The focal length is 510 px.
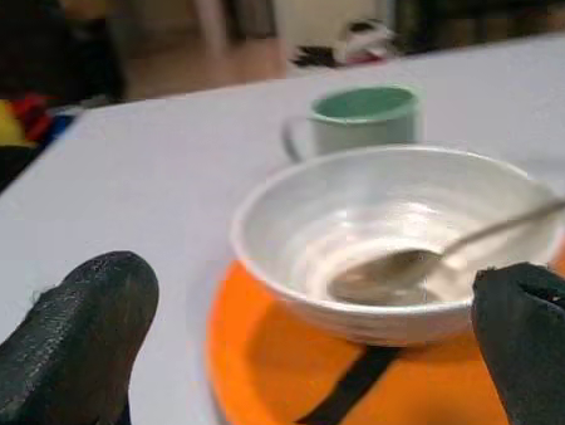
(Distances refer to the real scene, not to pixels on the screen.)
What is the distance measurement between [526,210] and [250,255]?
0.464ft

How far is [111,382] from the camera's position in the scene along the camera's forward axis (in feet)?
0.251

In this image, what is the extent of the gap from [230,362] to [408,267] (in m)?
0.113

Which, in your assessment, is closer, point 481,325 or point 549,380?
point 549,380

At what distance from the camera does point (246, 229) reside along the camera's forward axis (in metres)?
0.276

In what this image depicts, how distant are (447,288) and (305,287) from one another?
2.98 inches

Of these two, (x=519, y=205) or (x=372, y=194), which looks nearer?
(x=519, y=205)

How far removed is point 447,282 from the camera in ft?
0.902

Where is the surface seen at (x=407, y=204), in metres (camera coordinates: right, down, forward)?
(0.077, -0.005, 0.319)

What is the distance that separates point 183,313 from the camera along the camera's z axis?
0.323 metres

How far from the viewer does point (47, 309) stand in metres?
0.072

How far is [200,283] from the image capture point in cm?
34.8

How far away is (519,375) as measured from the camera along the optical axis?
0.084 metres

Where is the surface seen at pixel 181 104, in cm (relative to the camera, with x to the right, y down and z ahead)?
(-14.7, -15.5, 75.4)

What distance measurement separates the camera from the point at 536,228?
9.74 inches

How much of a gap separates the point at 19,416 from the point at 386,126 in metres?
0.324

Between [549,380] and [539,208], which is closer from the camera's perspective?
[549,380]

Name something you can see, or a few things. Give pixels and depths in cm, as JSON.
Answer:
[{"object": "bowl", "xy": [399, 234], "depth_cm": 31.5}]
